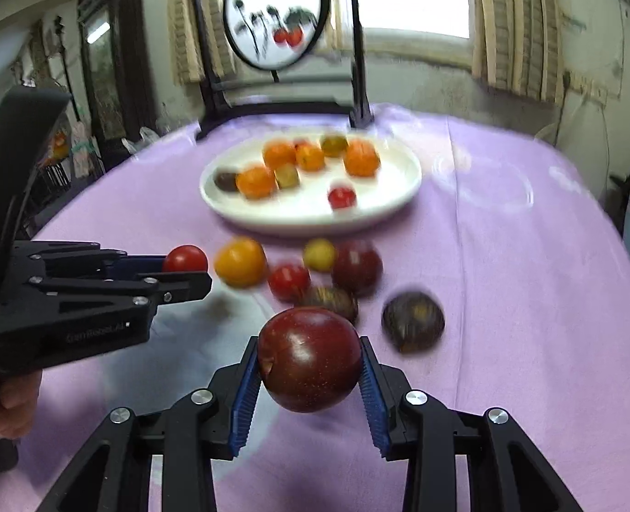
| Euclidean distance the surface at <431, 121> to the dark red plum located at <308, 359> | 0.558 m |
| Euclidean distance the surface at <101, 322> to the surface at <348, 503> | 0.143 m |
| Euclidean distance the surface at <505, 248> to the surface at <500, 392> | 0.146 m |
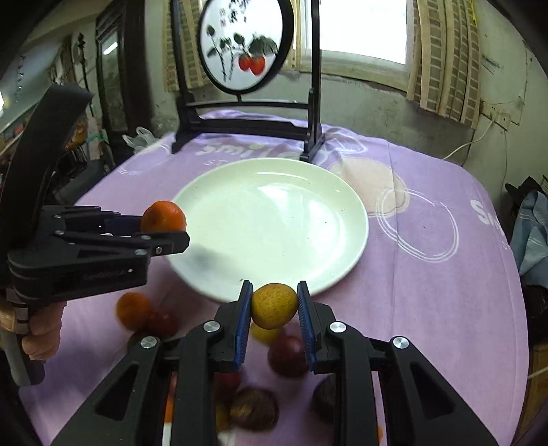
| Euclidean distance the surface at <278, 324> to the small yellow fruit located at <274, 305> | 0.011 m |
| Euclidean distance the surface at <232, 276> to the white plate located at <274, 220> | 0.097 m |
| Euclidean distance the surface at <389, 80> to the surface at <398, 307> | 0.941 m |
